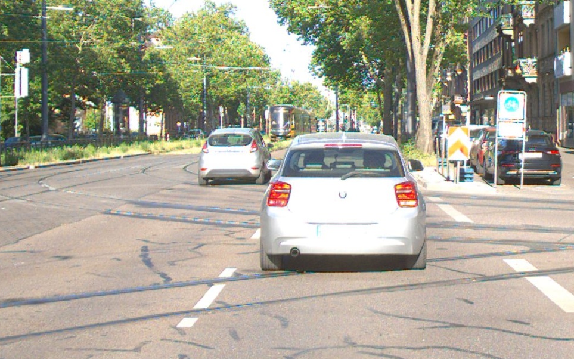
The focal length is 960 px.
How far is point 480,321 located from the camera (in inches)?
294

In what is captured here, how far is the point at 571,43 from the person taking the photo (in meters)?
52.0

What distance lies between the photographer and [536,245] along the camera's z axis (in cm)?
1202

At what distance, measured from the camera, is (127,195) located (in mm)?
21469

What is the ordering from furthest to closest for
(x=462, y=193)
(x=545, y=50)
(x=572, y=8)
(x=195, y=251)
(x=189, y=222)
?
1. (x=545, y=50)
2. (x=572, y=8)
3. (x=462, y=193)
4. (x=189, y=222)
5. (x=195, y=251)

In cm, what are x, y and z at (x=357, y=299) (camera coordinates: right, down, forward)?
(63, 100, 854)

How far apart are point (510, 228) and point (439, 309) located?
642 cm

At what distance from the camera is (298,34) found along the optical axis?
234 feet

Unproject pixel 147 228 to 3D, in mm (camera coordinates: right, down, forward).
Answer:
(-2085, 690, 14865)

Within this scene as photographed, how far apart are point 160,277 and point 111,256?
1.80m

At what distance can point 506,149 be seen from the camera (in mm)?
25123

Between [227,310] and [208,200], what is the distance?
12.2 meters

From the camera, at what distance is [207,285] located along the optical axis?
9455 mm

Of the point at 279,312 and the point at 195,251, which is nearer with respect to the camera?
the point at 279,312

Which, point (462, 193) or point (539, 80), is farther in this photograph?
point (539, 80)

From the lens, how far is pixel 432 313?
7.85m

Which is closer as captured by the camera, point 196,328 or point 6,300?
point 196,328

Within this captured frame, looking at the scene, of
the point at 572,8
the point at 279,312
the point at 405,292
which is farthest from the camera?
the point at 572,8

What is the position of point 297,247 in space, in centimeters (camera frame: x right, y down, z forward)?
(10, 61, 932)

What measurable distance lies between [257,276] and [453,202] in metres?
9.31

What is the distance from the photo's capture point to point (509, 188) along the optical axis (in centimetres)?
2334

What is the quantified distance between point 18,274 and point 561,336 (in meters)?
6.02

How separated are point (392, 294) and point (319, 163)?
157 cm
